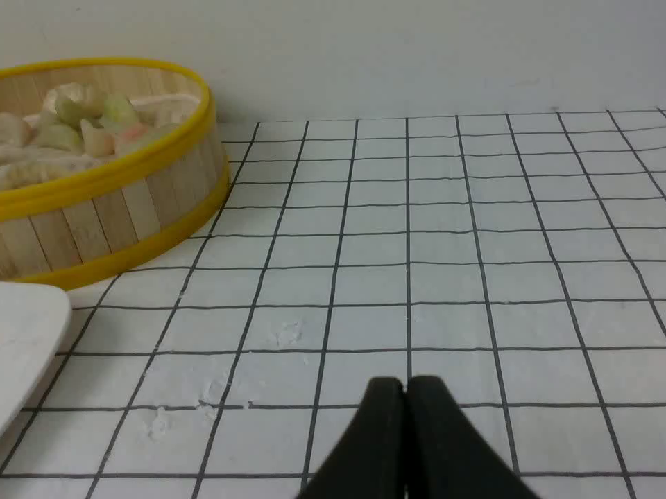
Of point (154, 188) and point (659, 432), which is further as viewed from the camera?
point (154, 188)

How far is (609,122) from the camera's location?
54.3 centimetres

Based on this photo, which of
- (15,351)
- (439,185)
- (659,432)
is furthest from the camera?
(439,185)

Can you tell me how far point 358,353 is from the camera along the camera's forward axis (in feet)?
1.108

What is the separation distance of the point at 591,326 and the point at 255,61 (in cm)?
38.9

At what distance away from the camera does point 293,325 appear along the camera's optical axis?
1.184ft

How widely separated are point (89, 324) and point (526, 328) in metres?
0.251

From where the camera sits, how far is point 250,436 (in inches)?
11.83

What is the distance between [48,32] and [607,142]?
496mm

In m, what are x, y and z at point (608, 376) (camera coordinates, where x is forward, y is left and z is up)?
(0.304, -0.137, -0.064)

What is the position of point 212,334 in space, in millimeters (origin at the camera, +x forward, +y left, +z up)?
(363, 68, -48)

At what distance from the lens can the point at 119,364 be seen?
0.352 meters

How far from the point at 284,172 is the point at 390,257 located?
0.510ft

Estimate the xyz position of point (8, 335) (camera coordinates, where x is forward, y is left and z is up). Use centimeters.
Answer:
(37.0, 18.1, -4.9)

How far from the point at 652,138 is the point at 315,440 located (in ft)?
1.296

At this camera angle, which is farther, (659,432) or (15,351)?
(15,351)

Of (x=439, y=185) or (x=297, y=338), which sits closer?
(x=297, y=338)

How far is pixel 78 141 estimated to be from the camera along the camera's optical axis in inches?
20.38

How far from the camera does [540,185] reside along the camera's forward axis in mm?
467

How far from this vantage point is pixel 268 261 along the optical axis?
0.418 meters

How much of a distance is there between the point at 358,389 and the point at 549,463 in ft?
0.321

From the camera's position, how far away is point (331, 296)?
38.1 cm

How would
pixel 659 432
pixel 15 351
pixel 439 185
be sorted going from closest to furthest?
pixel 659 432
pixel 15 351
pixel 439 185
